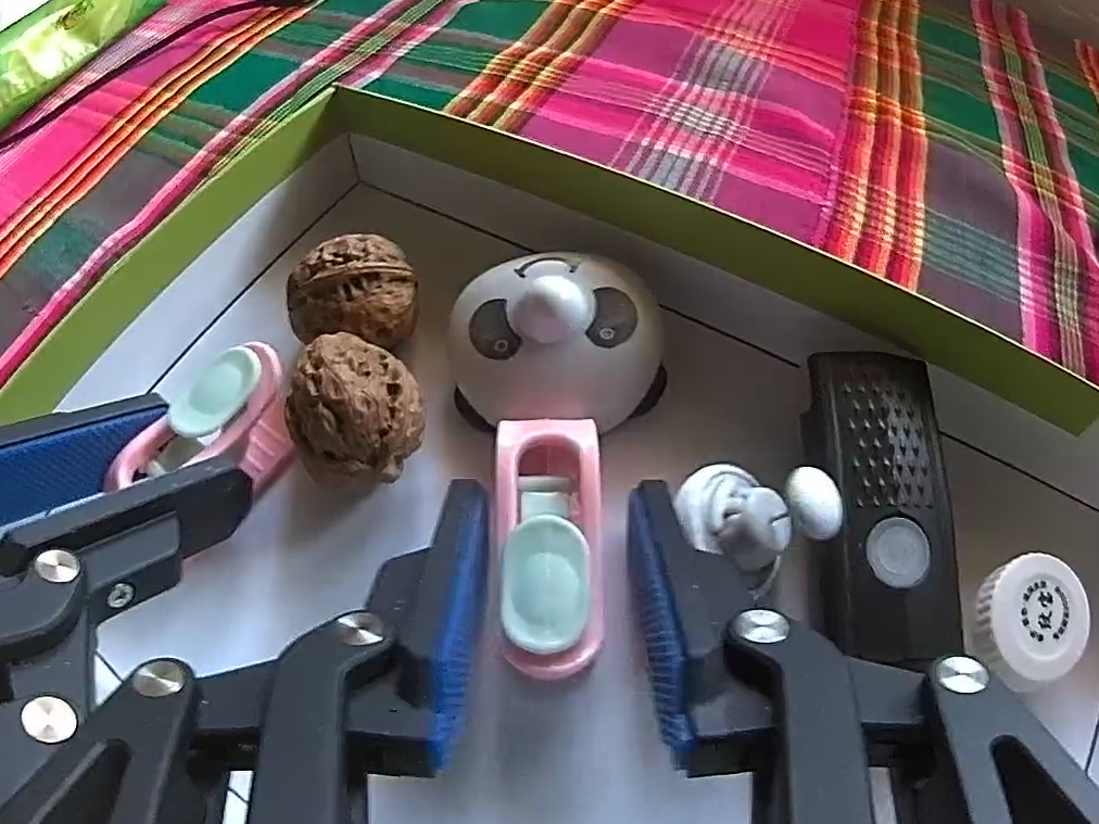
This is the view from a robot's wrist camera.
Question: Would you mind estimating how wide the white knob seen at (553, 307) is? Report lengths in millimeters.
Answer: 14 mm

Question: What's the z-distance of the white cap seen at (1030, 621) from the camera?
A. 92 mm
B. 162 mm
C. 53 mm
Answer: A

Question: How far off is the white knob seen at (553, 307) from whoever took this picture?
A. 237 mm
B. 129 mm
Answer: B

